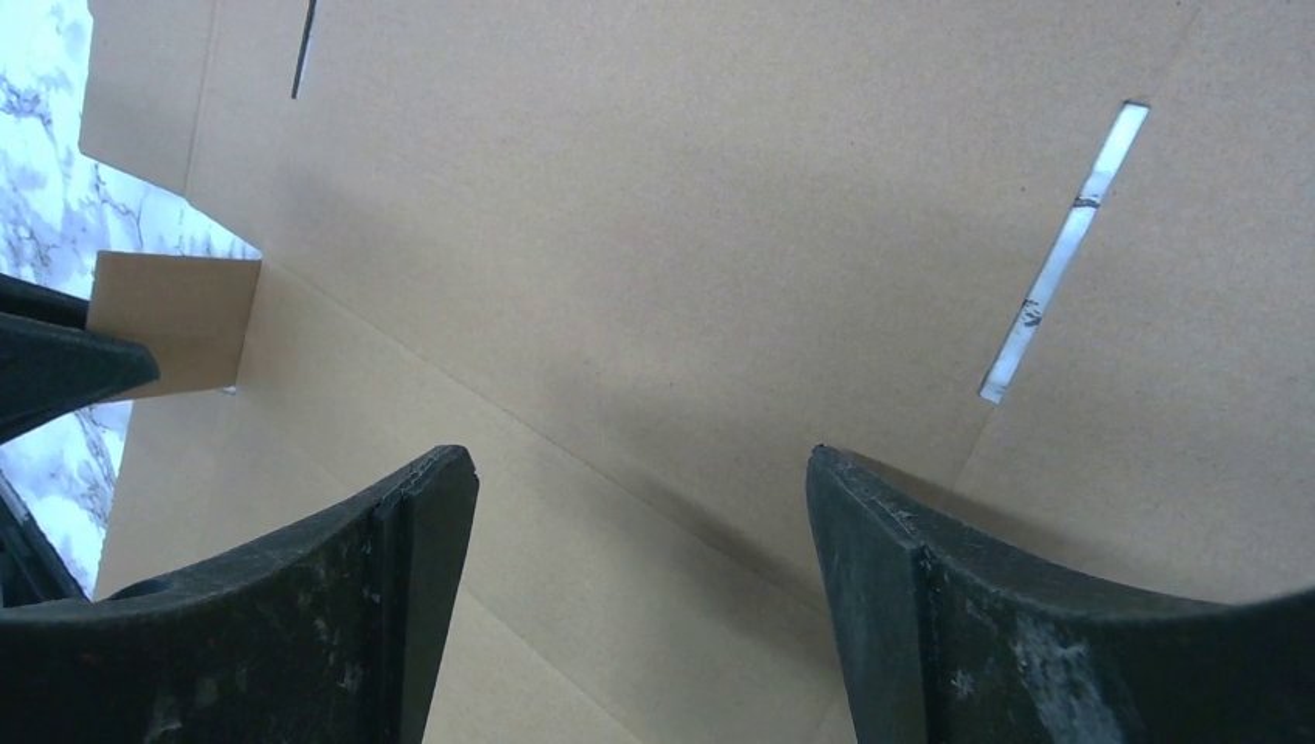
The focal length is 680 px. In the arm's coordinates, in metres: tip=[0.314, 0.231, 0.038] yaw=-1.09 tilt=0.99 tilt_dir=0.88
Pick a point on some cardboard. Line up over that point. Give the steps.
Cardboard: pixel (171, 301)
Where the gripper would land: (686, 452)
Offset right in the image ≈ -0.195 m
Offset up in the image ≈ 0.049 m
Image right, in the arm's axes = (cos(yaw), sin(yaw)) = (cos(-1.09), sin(-1.09)) = (0.462, -0.887)
Image up, in the arm's axes = (-sin(yaw), cos(yaw)) = (0.887, 0.462)
Move = offset right * image right + offset up * image up = -0.195 * (0.462, -0.887) + 0.049 * (0.887, 0.462) = (-0.047, 0.196) m
Target = tip + move = (0.314, 0.231) + (-0.047, 0.196) = (0.267, 0.427) m
Length of the move = sqrt((-0.047)^2 + 0.196^2) = 0.202 m
Lined up before the move (within 0.02 m)? 0.202 >= 0.02, so no
